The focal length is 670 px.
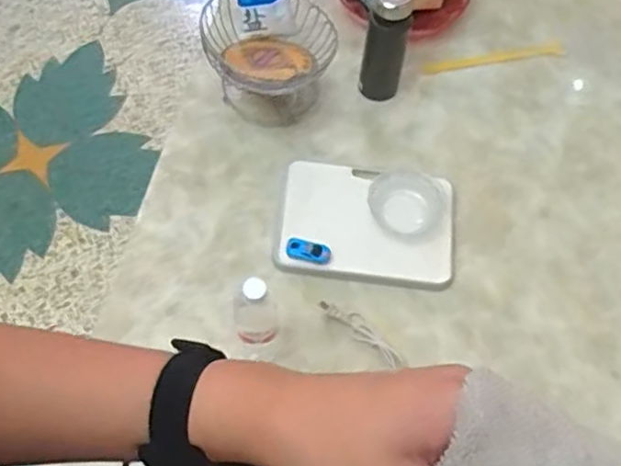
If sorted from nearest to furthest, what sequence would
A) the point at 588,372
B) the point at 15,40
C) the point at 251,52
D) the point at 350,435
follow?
1. the point at 350,435
2. the point at 588,372
3. the point at 251,52
4. the point at 15,40

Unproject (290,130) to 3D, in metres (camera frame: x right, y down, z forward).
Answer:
(-0.038, -0.195, 1.275)

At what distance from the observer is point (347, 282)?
1116 mm

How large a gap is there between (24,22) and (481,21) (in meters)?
1.373

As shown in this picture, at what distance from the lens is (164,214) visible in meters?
1.191

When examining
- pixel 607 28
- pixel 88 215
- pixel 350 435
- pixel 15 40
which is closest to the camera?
pixel 350 435

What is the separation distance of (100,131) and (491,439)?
1743 mm

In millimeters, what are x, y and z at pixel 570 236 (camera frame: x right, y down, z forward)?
(459, 7, 1207)

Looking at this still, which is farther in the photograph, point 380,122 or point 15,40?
point 15,40

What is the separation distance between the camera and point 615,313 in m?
1.133

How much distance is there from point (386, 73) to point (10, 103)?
114.7 centimetres

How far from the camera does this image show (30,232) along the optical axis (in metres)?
1.706

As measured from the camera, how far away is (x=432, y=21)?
4.662ft

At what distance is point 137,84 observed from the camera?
75.61 inches

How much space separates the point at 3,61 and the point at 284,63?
1152 mm

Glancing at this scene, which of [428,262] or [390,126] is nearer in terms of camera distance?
[428,262]

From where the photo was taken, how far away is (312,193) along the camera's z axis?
46.38 inches

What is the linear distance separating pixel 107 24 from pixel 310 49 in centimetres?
102.1

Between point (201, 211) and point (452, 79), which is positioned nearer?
point (201, 211)

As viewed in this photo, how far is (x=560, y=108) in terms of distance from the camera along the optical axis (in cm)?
134.7

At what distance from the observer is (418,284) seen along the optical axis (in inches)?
44.00

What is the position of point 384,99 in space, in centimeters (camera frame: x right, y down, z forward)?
(14.5, -26.2, 133.4)

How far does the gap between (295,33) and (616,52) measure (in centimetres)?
68.2
